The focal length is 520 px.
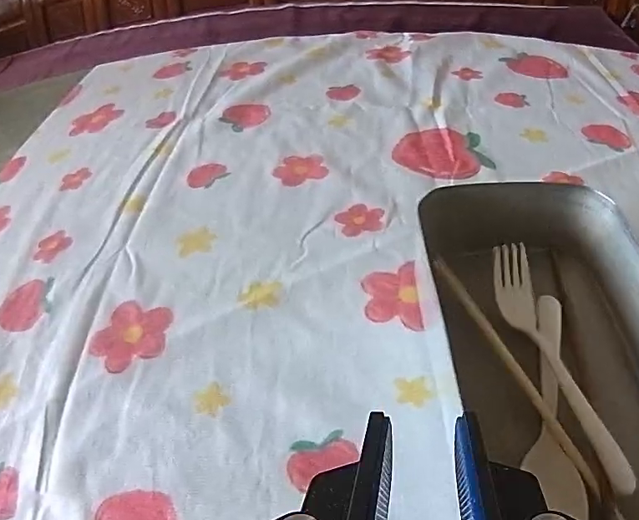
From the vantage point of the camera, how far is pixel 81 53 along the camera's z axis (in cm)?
110.5

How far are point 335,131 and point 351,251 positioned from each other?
159 millimetres

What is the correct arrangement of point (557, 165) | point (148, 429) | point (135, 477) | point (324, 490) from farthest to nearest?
point (557, 165) → point (148, 429) → point (135, 477) → point (324, 490)

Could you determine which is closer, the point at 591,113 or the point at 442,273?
the point at 442,273

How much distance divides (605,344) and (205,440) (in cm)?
22.7

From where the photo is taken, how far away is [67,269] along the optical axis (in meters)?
0.354

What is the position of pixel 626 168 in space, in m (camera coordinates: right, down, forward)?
(0.261, -0.085, 0.384)

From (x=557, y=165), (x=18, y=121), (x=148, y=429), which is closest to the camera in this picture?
(x=148, y=429)

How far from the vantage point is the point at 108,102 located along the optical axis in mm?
567

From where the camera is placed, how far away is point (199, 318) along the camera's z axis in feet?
1.003

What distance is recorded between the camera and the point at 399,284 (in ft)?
1.014

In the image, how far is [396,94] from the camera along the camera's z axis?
19.46 inches

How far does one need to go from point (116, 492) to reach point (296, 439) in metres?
0.100

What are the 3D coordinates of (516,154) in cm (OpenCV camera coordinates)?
(16.3, -9.2, 40.4)

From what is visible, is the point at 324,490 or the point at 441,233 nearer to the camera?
the point at 324,490

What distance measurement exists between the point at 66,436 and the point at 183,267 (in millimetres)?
136

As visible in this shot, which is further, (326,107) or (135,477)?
(326,107)

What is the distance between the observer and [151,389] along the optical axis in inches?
10.69

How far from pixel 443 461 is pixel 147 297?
0.688ft

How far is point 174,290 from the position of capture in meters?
0.326

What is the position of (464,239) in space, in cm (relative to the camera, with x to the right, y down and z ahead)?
(8.8, -1.3, 30.6)

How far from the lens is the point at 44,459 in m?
0.244

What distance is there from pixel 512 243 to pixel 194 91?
15.65 inches
